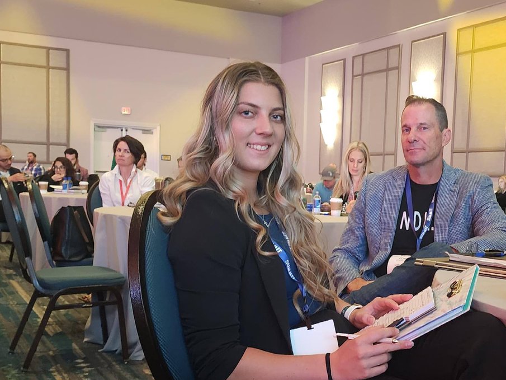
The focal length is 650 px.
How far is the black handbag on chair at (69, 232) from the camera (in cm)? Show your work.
Edge pixels: (71, 206), (71, 265)
Actual span ≈ 39.5 cm
Span in pixels = 265 - 206 = 59 px
Depth = focal length · actual span / span in pixels = 650 · 39.5 / 59 = 435.2 cm
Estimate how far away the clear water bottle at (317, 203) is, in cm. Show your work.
Edge pixels: (316, 192), (317, 213)
Actual span ≈ 17.5 cm
Span in pixels = √((317 - 316)² + (213 - 192)²) = 21 px
Depth = focal length · actual span / span in pixels = 650 · 17.5 / 21 = 541.7 cm
